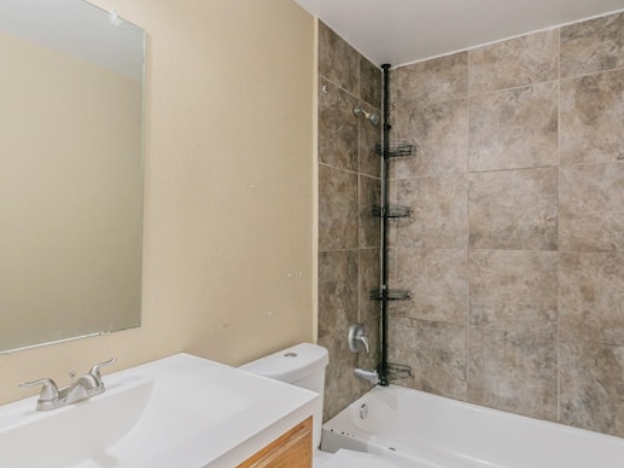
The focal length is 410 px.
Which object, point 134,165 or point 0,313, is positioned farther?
point 134,165

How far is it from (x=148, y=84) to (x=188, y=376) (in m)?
0.87

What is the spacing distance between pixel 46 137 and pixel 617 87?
235 cm

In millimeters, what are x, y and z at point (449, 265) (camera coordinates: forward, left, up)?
(2364, -796, -180)

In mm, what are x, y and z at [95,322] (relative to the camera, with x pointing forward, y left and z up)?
(1132, 595, -243)

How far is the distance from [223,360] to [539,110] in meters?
1.97

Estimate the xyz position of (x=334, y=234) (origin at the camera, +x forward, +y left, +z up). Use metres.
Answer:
(2.09, -0.12, 0.00)

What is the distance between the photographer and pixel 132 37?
3.98ft

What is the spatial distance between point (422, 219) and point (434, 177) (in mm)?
259

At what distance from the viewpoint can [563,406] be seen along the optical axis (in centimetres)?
207

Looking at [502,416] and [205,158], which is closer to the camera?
[205,158]

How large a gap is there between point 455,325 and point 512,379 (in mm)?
389

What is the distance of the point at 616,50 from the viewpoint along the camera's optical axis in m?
1.94

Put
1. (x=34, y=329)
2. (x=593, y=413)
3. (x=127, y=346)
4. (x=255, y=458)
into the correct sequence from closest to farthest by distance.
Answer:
(x=255, y=458) → (x=34, y=329) → (x=127, y=346) → (x=593, y=413)

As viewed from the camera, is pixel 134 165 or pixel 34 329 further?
pixel 134 165

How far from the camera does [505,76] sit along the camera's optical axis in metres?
2.22

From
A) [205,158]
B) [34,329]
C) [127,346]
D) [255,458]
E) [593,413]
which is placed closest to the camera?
[255,458]

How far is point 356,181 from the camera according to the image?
2.28 meters

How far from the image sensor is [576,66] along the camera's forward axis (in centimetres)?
204

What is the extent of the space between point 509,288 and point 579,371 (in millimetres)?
504

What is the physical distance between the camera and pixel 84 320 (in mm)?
1112

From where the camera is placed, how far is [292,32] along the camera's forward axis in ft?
6.07

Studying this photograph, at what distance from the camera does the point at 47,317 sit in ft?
3.40
